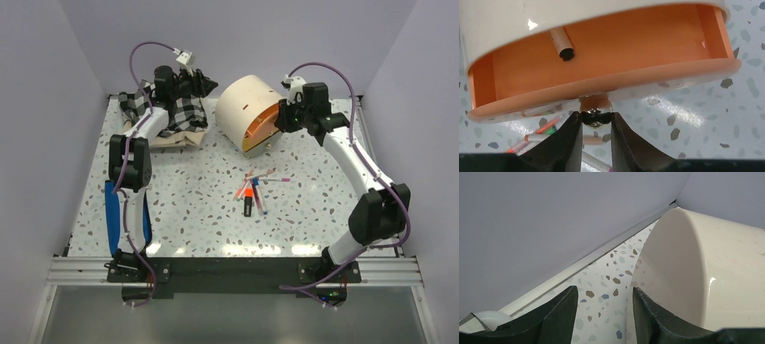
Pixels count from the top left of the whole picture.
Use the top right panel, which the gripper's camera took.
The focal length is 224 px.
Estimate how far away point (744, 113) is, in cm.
33.9
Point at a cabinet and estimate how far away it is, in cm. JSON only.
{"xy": [582, 2], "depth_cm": 11.5}
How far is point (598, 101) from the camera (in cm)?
14.4
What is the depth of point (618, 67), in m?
0.173
